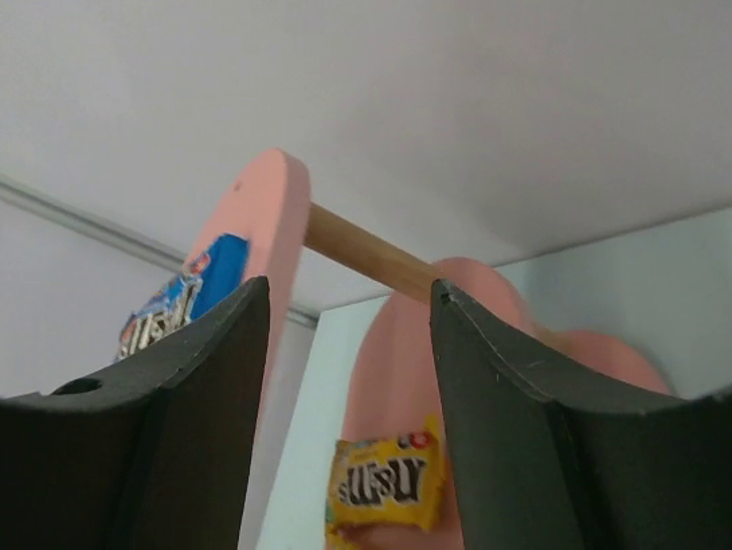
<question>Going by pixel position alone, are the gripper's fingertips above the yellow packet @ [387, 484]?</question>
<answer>yes</answer>
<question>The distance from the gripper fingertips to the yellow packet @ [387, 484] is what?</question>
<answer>roughly 217 mm</answer>
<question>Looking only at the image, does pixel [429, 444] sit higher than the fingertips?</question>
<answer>no</answer>
